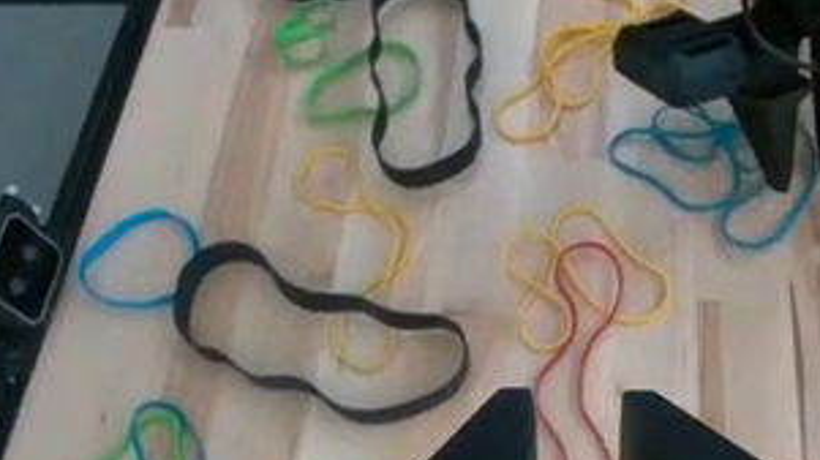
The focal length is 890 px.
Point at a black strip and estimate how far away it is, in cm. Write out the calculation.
Location: (325, 303)
Edge pixels: (299, 390), (334, 293)
Apparent size = √((334 - 299)² + (390 - 293)²) = 103 px
Real size ≈ 5.0 cm
Distance from the camera = focal length · real size / apparent size = 890 · 5.0 / 103 = 43.2 cm
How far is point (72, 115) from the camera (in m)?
1.597
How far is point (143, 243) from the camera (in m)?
0.456
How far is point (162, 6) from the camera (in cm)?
53.5
